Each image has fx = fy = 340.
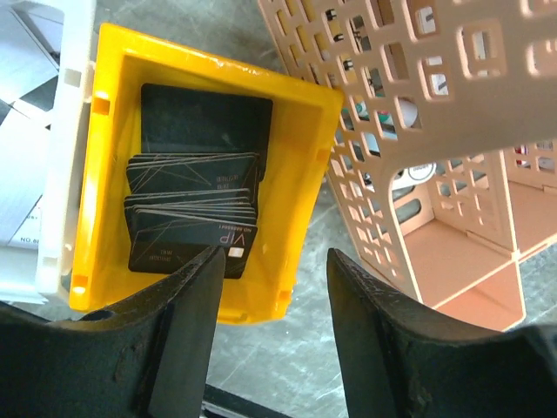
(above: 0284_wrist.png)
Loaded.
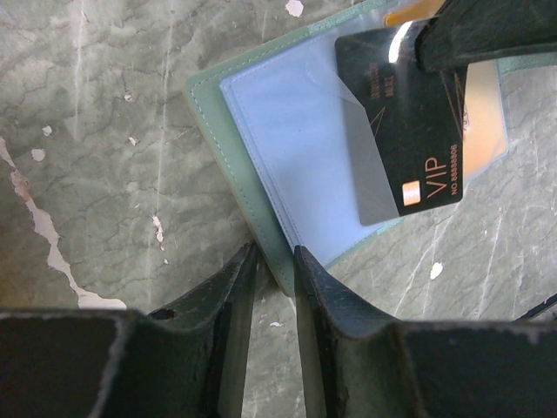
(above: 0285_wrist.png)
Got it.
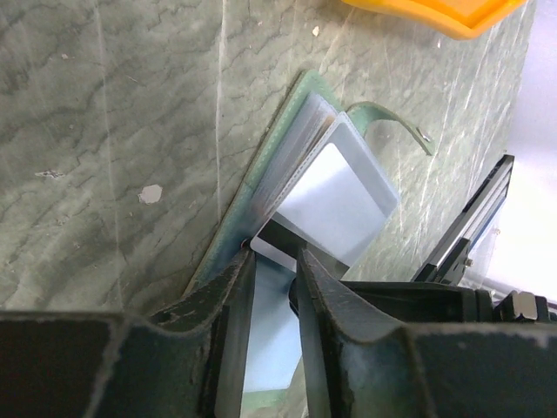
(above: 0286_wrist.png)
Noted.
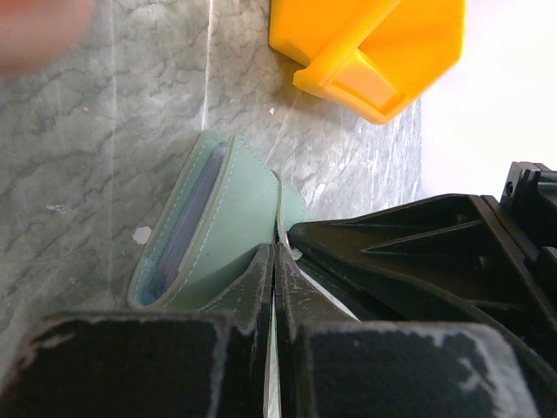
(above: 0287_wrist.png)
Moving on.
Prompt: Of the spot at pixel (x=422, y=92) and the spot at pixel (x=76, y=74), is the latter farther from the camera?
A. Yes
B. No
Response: B

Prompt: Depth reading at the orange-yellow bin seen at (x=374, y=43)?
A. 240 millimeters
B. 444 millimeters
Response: A

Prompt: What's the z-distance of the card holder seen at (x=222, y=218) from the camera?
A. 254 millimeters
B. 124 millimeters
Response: B

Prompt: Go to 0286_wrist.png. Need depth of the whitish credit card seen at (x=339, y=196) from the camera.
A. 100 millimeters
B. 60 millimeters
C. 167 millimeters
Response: C

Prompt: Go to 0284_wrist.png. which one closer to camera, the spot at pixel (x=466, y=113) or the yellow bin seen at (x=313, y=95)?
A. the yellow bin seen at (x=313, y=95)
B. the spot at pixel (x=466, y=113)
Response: B

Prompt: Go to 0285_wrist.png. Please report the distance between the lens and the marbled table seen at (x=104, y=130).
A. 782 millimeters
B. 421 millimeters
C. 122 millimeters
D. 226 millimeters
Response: C

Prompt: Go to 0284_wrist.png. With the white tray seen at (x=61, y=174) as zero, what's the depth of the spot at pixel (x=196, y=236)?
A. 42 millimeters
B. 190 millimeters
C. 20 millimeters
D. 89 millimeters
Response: D

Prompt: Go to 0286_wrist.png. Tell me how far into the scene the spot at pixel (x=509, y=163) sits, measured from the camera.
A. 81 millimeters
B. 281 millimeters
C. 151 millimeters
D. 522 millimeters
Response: D

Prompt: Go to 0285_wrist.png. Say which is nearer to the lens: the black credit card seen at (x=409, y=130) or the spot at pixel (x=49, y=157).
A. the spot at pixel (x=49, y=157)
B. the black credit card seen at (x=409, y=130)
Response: A

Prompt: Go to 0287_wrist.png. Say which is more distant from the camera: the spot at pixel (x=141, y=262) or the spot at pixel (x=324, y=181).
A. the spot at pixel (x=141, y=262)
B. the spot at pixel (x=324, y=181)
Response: B

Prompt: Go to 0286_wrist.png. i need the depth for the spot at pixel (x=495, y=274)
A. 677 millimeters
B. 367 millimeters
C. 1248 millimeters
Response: A

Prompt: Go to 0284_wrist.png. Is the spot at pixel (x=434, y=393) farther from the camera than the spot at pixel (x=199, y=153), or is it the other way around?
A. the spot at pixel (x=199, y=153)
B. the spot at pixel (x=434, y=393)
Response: A

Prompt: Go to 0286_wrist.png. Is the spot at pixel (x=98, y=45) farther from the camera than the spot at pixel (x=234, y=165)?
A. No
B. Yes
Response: A

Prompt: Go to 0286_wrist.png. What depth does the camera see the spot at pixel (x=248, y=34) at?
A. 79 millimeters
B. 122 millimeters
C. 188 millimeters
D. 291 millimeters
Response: B

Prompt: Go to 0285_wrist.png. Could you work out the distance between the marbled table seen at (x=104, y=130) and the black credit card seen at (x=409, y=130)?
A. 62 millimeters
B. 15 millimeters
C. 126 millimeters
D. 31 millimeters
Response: C

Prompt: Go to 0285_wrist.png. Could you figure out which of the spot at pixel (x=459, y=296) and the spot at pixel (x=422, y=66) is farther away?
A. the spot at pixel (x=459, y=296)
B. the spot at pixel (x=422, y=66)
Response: A

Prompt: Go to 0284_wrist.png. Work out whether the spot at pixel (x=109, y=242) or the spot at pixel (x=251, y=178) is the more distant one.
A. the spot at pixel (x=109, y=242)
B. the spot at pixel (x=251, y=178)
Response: B

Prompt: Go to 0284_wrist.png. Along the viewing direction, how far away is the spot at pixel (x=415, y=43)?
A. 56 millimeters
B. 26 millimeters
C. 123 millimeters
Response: C

